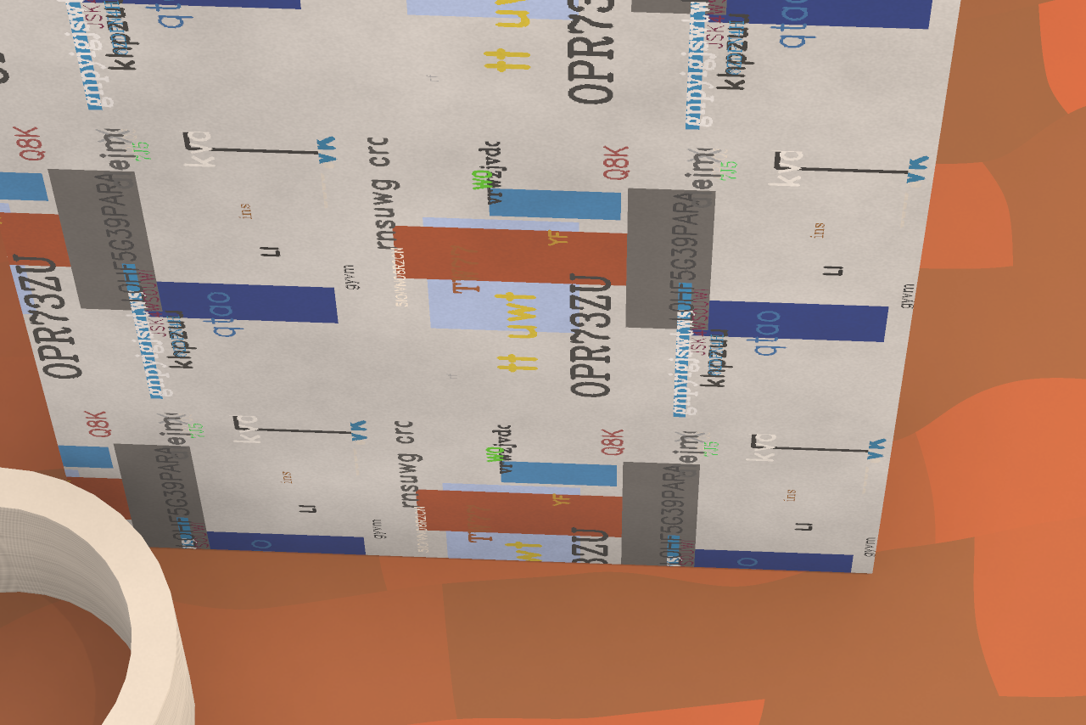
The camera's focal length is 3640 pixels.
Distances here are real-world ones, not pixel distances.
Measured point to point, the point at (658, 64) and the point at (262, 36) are 0.080 m apart.
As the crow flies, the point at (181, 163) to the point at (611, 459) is 0.158 m.
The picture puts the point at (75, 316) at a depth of 0.837 m.
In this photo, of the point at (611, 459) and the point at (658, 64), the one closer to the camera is the point at (658, 64).
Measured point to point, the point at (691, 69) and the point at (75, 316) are 0.176 m apart.
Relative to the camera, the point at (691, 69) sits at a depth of 0.738 m.
